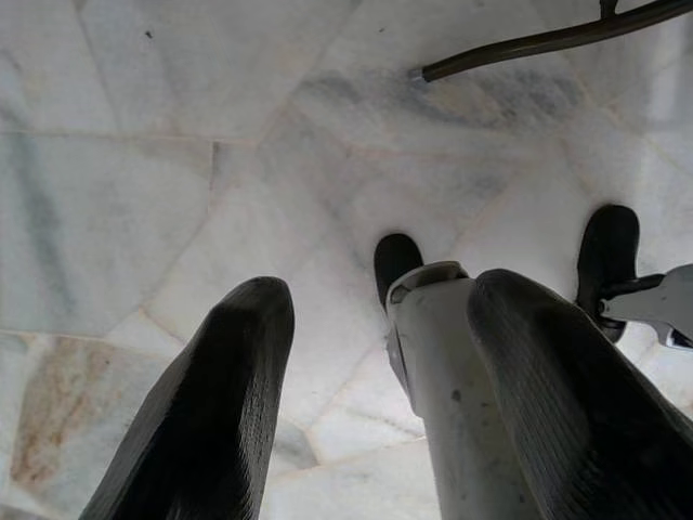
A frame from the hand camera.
Guess how far the surface at (x=329, y=428) is from the lens. Report lengths in millimetres.
Answer:
approximately 686mm
At what distance from the camera does the surface at (x=344, y=302) appear in millimetres?
Answer:
approximately 665mm
From where this photo was taken, how far away is the surface at (x=672, y=102) in millimetres?
Answer:
approximately 617mm
the camera and the surface at (x=61, y=229) less than 520mm apart?
Answer:
no
distance from camera to the surface at (x=10, y=391) in millimetres?
Answer:
approximately 727mm
Need depth of the surface at (x=549, y=241) from the camera. Report lengths in millimetres.
Answer:
approximately 641mm
Depth estimate for the surface at (x=20, y=413), please. Report lengths in millimetres.
Answer:
approximately 729mm
How far is the surface at (x=20, y=413) to the surface at (x=61, y=229) in millimetres?
Answer:
approximately 319mm
